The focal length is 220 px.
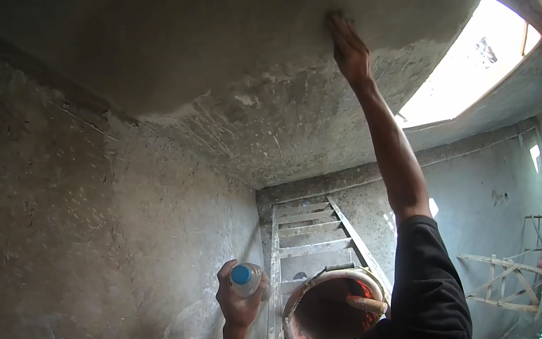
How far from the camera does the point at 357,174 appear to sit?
2.169m

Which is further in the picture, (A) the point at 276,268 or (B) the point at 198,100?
(A) the point at 276,268

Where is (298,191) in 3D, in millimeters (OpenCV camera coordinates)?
(275, 219, 2163)

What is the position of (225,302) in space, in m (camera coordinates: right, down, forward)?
(-0.079, 0.240, 0.334)

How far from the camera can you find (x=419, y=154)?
2.088m

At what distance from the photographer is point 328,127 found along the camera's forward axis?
0.946 m

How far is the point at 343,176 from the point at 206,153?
1649 millimetres

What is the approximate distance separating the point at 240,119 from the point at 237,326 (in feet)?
1.986

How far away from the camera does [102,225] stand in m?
0.351

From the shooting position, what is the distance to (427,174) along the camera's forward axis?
2.311 m

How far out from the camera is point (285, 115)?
759 mm

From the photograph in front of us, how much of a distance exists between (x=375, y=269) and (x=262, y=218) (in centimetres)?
157.2

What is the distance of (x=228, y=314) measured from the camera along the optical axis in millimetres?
332

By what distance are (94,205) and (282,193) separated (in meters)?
1.928

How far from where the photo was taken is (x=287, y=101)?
661 mm

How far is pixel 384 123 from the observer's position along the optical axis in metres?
0.361

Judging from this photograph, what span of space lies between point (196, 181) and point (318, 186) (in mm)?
1507

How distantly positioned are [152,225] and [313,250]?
2.426ft

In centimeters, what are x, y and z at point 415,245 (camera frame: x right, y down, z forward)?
(19.3, 9.7, 22.9)
